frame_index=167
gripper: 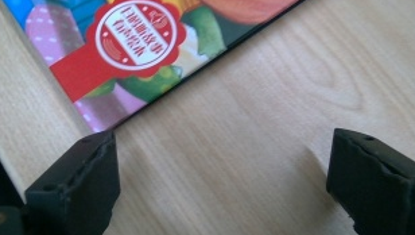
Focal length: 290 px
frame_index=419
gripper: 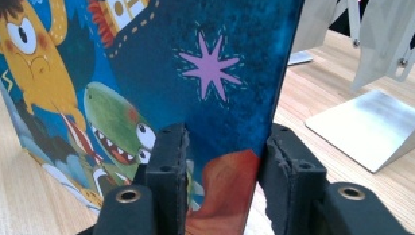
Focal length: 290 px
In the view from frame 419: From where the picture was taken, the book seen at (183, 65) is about 3.7 inches away.
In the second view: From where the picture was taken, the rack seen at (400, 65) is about 13.8 inches away.
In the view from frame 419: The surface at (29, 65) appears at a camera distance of 7.7 inches.
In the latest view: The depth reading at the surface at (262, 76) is 3.2 inches.
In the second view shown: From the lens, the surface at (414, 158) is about 11.1 inches away.
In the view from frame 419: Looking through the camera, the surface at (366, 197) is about 2.7 inches away.
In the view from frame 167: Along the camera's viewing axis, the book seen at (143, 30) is 4.3 inches out.
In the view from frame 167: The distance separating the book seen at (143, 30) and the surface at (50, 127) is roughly 2.0 inches.
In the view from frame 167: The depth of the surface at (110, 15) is 4.4 inches.
